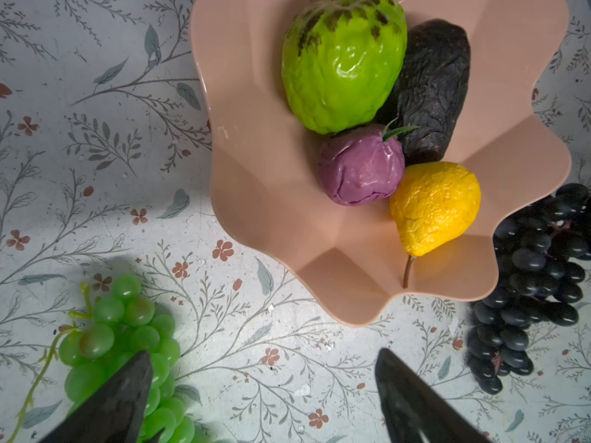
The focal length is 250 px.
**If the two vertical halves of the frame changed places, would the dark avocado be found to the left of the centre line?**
Yes.

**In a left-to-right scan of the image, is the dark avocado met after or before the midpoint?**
After.

